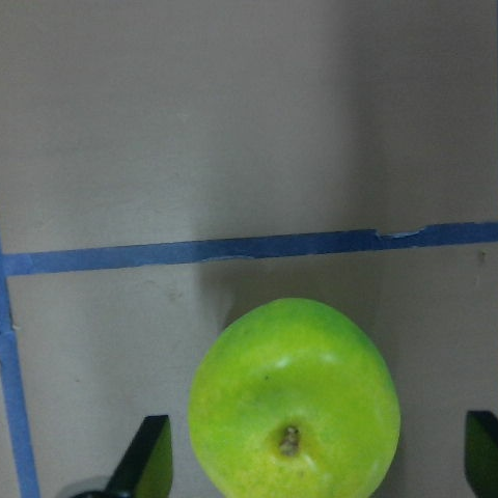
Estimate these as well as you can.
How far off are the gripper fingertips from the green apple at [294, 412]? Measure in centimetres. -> about 1.0 centimetres
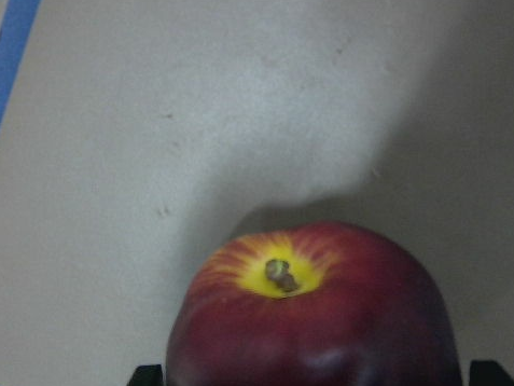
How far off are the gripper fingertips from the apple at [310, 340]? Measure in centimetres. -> about 5.1 centimetres
